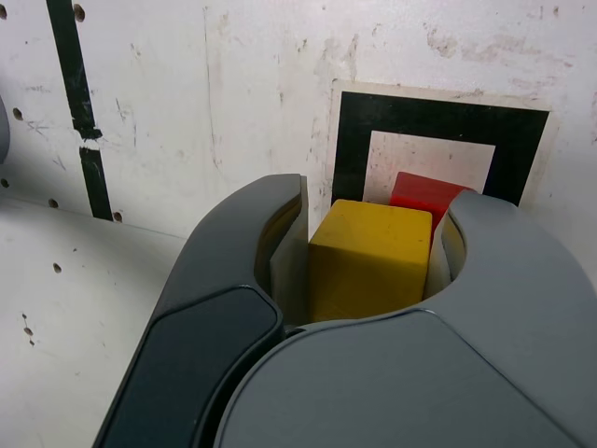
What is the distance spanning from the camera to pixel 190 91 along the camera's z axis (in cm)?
21.7

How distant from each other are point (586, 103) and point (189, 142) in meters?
0.208

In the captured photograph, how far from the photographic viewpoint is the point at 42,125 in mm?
265

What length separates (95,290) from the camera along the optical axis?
1.061 feet

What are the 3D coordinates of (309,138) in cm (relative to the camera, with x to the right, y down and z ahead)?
(0.8, -4.8, 20.6)

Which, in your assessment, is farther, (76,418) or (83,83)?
(76,418)

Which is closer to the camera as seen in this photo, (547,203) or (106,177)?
(547,203)

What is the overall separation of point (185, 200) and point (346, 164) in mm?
116

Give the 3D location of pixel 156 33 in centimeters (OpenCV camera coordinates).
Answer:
(-8.1, -11.1, 20.9)

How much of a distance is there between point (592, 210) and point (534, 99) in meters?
0.062

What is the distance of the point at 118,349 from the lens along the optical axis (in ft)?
1.144

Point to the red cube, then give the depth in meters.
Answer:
(424,195), 0.165 meters

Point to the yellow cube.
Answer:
(368, 257)

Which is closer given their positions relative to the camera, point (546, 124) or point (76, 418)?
point (546, 124)

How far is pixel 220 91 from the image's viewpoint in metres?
0.211

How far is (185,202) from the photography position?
0.825 ft

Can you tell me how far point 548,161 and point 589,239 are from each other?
0.151 ft

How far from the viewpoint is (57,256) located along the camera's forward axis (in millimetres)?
321

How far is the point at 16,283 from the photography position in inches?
14.12
